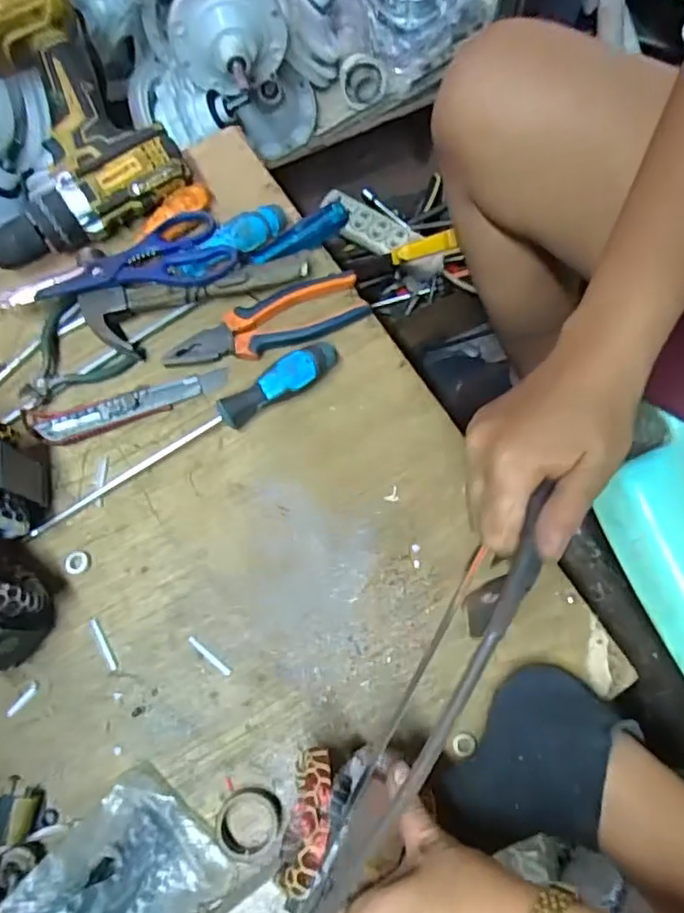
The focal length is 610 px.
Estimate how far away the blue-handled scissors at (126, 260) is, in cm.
53.2
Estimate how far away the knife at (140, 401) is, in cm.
53.3
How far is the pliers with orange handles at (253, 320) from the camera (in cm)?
55.0
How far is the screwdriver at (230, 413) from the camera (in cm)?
51.3
